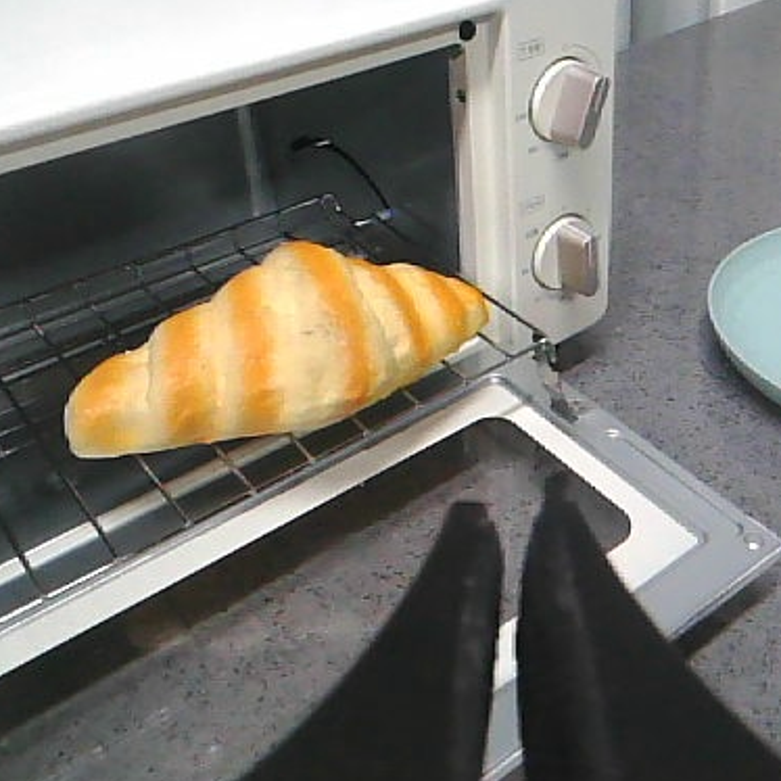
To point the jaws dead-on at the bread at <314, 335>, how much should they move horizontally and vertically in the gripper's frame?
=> Left 2.6 in / down 2.7 in
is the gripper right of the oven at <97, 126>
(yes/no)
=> Yes
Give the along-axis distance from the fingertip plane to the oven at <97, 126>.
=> 8.3 in
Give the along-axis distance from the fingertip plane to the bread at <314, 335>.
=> 9.0 in
